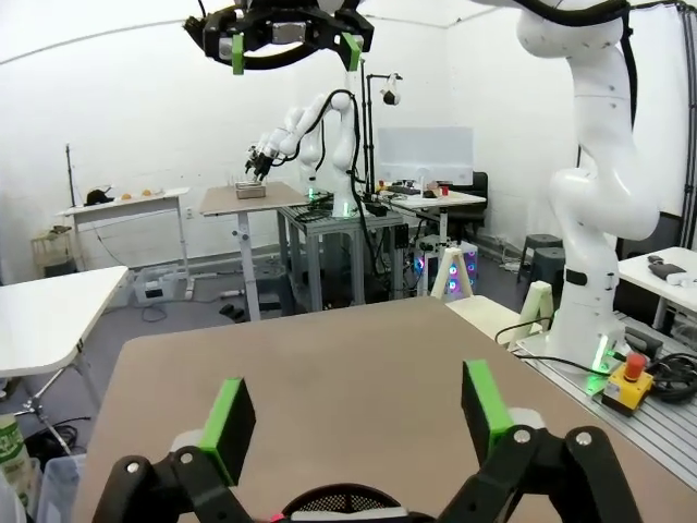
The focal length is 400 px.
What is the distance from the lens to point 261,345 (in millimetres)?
618

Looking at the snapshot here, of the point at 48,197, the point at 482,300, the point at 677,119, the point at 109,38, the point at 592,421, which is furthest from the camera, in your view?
the point at 48,197

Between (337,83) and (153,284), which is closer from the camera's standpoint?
(153,284)

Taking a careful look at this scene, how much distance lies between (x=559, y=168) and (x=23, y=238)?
5.068 metres

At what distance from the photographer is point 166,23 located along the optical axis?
2914mm

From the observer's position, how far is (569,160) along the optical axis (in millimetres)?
2883

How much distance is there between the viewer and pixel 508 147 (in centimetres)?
352.4

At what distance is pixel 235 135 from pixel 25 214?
90.30 inches

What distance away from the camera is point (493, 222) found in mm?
3980

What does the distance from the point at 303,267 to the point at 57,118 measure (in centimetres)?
280.5

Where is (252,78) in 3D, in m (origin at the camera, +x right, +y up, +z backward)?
(-0.950, 1.809, -3.403)

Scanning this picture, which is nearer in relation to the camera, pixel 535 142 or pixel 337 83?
pixel 535 142

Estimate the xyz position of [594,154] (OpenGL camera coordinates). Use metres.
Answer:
(0.420, 0.198, -0.576)

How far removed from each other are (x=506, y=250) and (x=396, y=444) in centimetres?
375.3

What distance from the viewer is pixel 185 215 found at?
11.720 ft

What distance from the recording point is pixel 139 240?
3.494m

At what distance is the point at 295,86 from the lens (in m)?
3.570

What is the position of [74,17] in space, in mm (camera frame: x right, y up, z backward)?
(-2639, 2387, -2524)

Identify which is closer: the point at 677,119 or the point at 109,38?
the point at 677,119

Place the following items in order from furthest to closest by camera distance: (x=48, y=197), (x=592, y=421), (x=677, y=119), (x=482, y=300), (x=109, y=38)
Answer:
(x=48, y=197) > (x=109, y=38) > (x=677, y=119) > (x=482, y=300) > (x=592, y=421)

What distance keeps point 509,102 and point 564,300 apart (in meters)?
3.300

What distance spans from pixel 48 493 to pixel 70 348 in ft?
3.421

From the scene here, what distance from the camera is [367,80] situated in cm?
269.9
